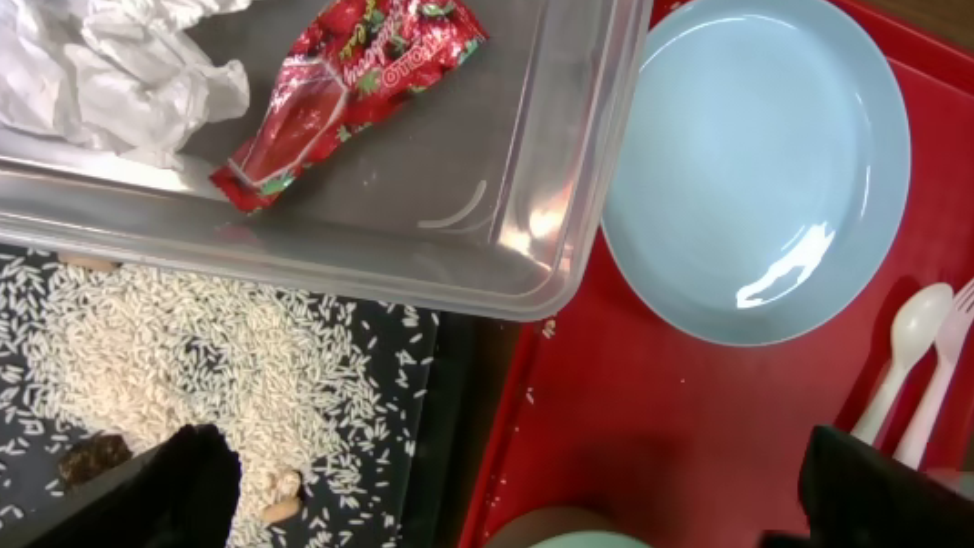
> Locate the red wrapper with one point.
(346, 73)
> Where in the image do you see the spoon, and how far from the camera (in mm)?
(900, 346), 353 mm
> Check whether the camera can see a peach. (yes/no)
No
